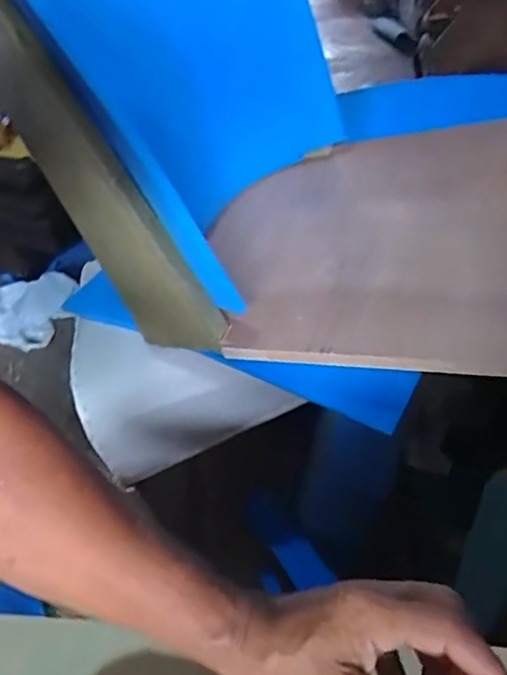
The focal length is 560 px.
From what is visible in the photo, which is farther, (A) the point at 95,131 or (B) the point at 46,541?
(A) the point at 95,131

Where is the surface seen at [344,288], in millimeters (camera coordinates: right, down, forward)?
(106, -58, 681)

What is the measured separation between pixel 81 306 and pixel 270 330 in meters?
0.382

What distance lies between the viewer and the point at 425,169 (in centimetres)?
82.3

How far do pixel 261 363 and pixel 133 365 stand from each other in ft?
0.753

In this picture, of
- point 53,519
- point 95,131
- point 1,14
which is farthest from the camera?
point 95,131

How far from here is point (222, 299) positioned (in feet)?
2.220

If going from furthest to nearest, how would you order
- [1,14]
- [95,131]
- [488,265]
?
[488,265] → [95,131] → [1,14]

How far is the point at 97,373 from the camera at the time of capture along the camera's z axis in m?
0.845

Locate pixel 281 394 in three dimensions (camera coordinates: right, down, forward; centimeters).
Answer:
(3.7, 8.0, 80.0)

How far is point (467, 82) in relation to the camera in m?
0.934

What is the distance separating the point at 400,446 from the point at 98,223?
626 mm

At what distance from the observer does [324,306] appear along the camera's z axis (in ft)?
2.240

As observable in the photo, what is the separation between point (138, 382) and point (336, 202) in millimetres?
400

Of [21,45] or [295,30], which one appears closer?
[21,45]

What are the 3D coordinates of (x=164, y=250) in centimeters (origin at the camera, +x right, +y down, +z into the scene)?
(-10.3, -10.1, 64.3)

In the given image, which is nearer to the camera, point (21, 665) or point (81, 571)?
point (81, 571)

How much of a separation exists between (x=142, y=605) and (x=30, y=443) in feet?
0.368

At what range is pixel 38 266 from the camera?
1.973m

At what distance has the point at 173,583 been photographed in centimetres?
31.8

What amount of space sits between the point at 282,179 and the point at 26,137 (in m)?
0.487

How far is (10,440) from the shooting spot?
0.313 metres

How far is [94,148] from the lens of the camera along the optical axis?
1.835 ft
